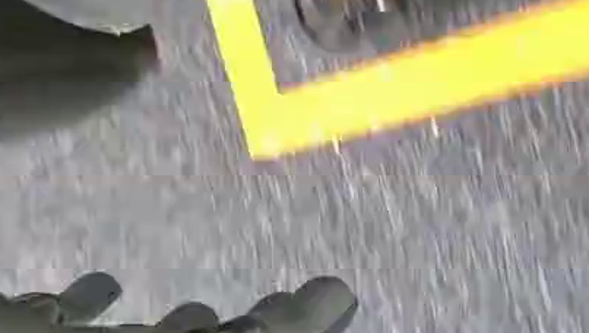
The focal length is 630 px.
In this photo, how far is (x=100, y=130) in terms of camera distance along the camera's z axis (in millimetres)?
810

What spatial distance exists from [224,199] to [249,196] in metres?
0.03

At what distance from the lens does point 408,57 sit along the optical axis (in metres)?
0.61

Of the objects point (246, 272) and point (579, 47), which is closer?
point (579, 47)

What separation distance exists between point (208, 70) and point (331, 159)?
0.17 meters

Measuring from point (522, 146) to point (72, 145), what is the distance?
555mm

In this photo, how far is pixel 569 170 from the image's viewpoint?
0.57 m

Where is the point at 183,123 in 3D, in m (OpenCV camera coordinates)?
(-0.133, -0.051, 0.745)

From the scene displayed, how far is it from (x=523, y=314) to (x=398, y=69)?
25.3 cm

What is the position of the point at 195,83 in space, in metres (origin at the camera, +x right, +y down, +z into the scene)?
(-0.115, -0.094, 0.726)

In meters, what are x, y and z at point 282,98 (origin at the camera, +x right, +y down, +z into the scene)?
(-0.015, -0.070, 0.677)

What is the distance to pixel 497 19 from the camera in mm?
573

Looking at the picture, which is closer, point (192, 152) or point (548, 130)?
point (548, 130)

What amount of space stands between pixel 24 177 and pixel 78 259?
0.15m

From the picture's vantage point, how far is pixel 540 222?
591 millimetres

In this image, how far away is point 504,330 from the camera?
0.62 m

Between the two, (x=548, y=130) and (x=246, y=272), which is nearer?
(x=548, y=130)

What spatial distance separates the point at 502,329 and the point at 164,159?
16.30 inches

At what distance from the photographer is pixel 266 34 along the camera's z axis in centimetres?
67.1

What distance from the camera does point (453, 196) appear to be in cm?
61.9

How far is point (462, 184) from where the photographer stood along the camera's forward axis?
0.61 m
